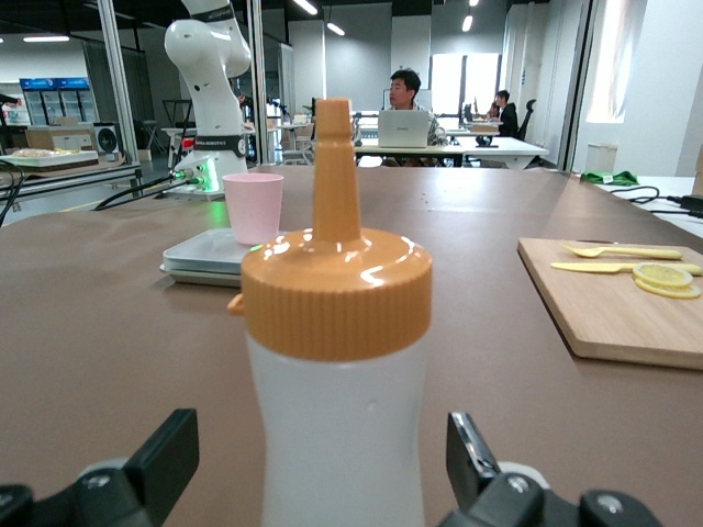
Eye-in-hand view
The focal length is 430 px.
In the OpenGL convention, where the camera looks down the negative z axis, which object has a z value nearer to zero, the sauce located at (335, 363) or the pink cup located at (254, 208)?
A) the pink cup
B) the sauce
B
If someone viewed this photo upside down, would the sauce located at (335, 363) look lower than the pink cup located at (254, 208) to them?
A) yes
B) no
B
